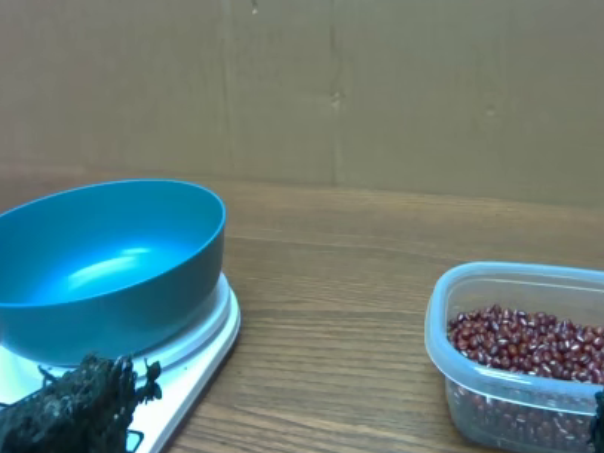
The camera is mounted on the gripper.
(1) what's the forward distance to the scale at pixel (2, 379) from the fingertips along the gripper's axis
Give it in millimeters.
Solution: About 160 millimeters
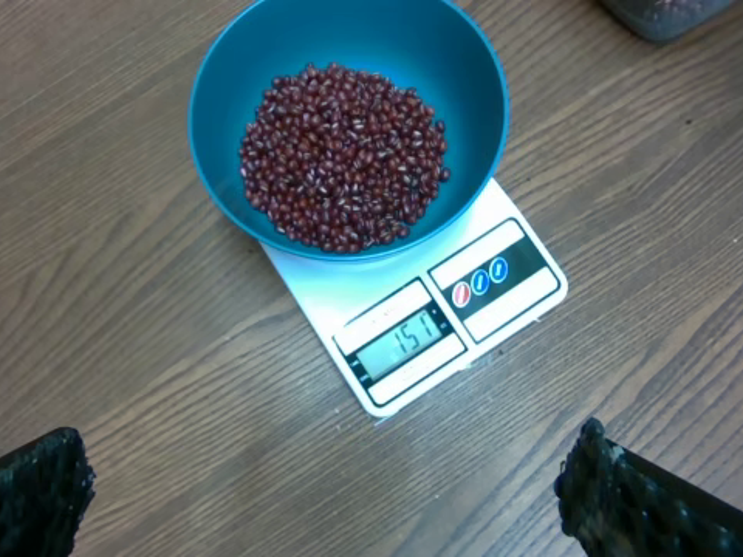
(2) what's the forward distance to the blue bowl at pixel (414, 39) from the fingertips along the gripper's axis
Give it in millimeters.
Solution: About 268 millimeters
